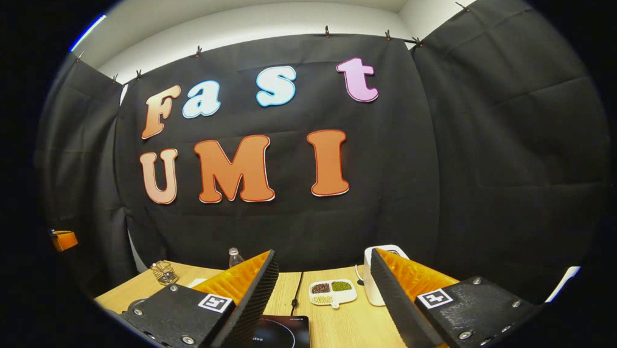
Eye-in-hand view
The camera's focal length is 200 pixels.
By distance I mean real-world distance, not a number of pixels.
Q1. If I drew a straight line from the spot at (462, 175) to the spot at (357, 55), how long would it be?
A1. Approximately 881 millimeters.

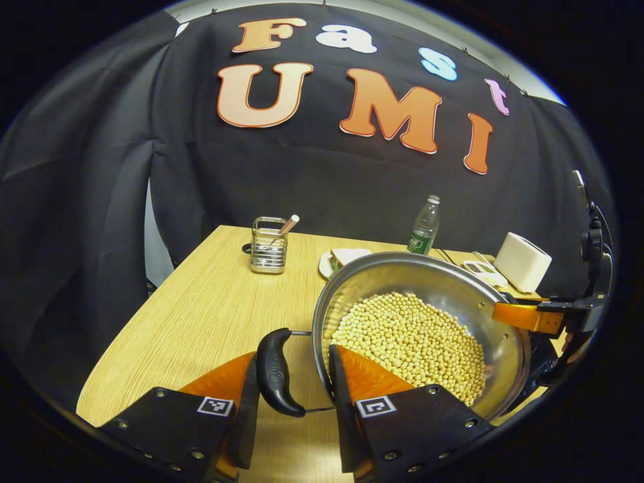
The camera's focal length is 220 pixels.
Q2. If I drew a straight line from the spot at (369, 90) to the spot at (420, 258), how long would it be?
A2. Approximately 636 millimeters.

